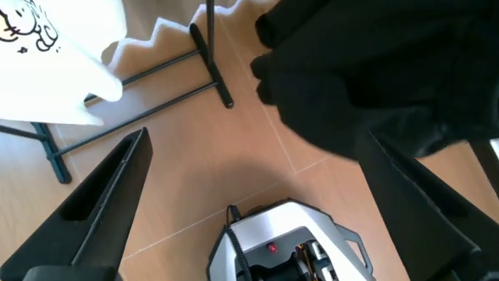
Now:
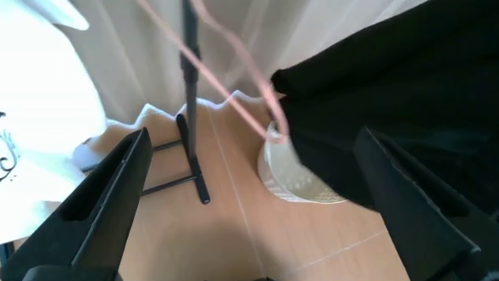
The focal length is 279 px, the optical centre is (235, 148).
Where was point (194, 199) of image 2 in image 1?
[218, 103]
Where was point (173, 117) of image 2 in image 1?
[186, 28]
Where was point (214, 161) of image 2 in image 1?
[232, 66]
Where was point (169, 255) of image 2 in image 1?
[202, 157]
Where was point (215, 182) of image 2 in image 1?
[236, 87]
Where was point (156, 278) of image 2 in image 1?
[193, 178]
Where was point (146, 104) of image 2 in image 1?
[159, 19]
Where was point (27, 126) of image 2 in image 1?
[57, 7]
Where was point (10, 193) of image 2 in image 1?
[58, 67]
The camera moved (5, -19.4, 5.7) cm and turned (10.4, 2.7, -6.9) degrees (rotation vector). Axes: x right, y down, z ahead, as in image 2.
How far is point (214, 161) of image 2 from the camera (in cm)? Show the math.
Match in image 1: (232, 66)
Lens distortion: small
Without the rotation = (232, 66) rotated by (-10.4, -2.7, 6.9) degrees = (226, 118)
Disparity in y = 118 - 161 = -43 px
Pixels from centre = 118 - 148 = -30 px
Depth = (focal length × move down - pixels from centre × move ahead) / disparity = (279 × (-19.4) - (-30) × 5.7) / (-43) = (-5412.6 - (-171)) / (-43) = -5241.6 / (-43) = 121.9 cm
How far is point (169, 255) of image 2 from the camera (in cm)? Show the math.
Match in image 1: (202, 157)
Lens distortion: small
Without the rotation = (202, 157) rotated by (-10.4, -2.7, 6.9) degrees = (184, 204)
Disparity in y = 204 - 255 = -51 px
Pixels from centre = 204 - 148 = 56 px
Depth = (focal length × move down - pixels from centre × move ahead) / disparity = (279 × (-19.4) - 56 × 5.7) / (-51) = (-5412.6 - 319.2) / (-51) = -5731.8 / (-51) = 112.4 cm
